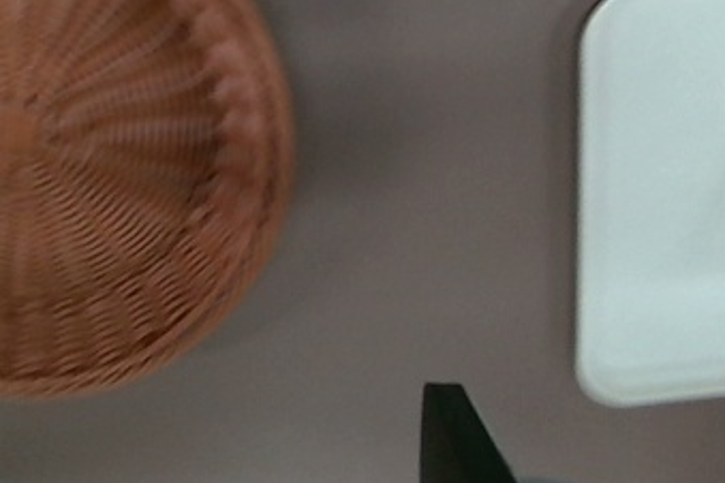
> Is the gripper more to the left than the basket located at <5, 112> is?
no
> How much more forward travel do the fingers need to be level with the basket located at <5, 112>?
roughly 298 mm
